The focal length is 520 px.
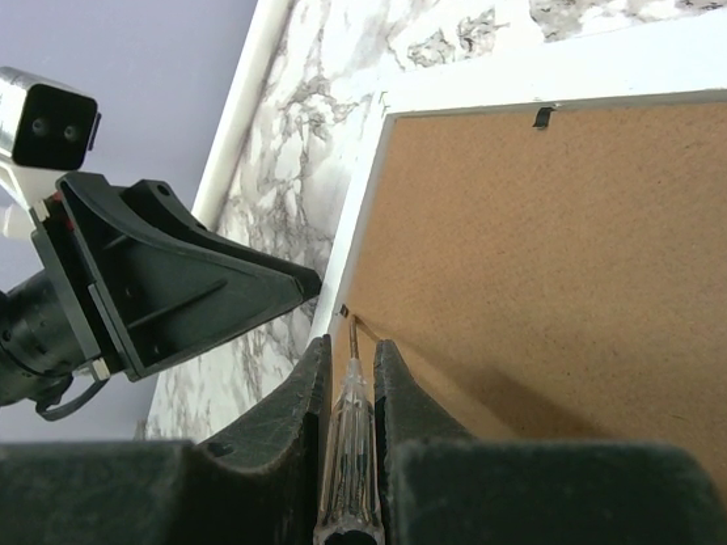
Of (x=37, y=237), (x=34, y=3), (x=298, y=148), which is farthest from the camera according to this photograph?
(x=34, y=3)

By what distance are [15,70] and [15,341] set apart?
13.3 cm

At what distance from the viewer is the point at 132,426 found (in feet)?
2.594

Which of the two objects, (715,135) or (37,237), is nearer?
(715,135)

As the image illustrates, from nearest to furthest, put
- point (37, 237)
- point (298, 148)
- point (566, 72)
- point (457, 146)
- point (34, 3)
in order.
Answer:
point (566, 72)
point (457, 146)
point (37, 237)
point (298, 148)
point (34, 3)

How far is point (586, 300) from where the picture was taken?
123 mm

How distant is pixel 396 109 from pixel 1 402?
0.896 feet

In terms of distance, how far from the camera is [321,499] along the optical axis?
83 millimetres

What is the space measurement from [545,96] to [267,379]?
27.3 cm

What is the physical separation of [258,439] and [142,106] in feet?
2.102

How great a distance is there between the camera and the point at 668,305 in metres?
0.105

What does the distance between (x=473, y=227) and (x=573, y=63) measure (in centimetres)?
5.5

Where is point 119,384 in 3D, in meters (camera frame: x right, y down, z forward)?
(-0.355, 0.164, 0.754)

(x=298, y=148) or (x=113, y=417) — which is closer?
(x=298, y=148)

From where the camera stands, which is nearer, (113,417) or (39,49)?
(39,49)

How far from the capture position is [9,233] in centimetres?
48.7

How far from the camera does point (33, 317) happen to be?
0.853ft

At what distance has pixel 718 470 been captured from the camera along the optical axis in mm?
92

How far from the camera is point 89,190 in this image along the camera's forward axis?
0.239m

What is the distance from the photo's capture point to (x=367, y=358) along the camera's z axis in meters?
0.206

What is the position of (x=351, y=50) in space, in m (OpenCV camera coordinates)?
(-0.007, -0.142, 0.331)

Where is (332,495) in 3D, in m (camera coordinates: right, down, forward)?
(-0.005, 0.037, 0.084)

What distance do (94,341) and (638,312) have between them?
223 mm
